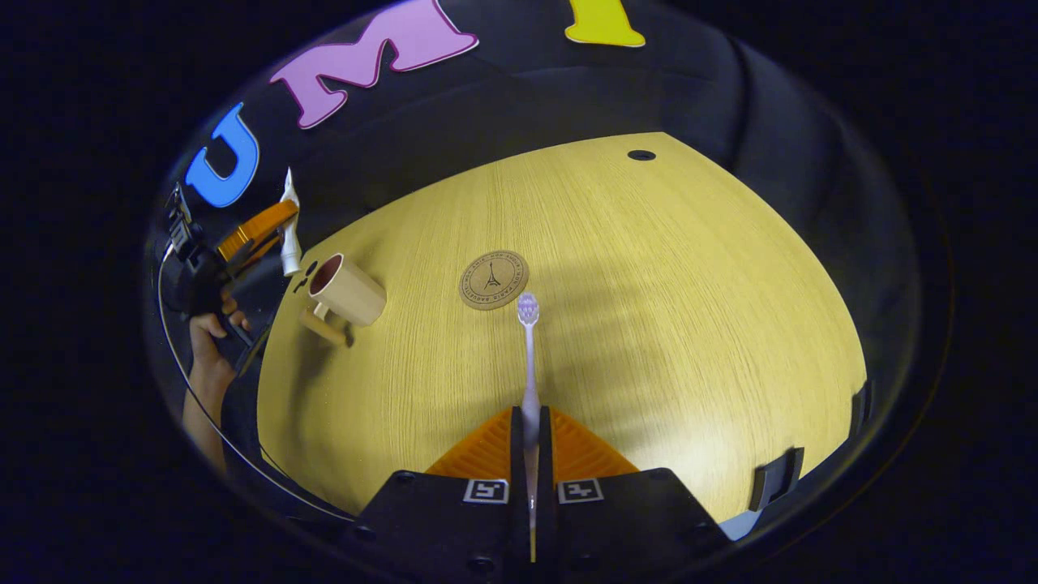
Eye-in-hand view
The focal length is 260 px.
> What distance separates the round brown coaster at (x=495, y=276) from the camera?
0.327 meters
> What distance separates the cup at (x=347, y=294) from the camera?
0.295 meters
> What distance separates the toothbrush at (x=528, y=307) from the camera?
0.178 meters
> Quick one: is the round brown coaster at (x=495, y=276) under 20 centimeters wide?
yep
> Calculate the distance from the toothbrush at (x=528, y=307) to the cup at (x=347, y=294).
0.266 meters
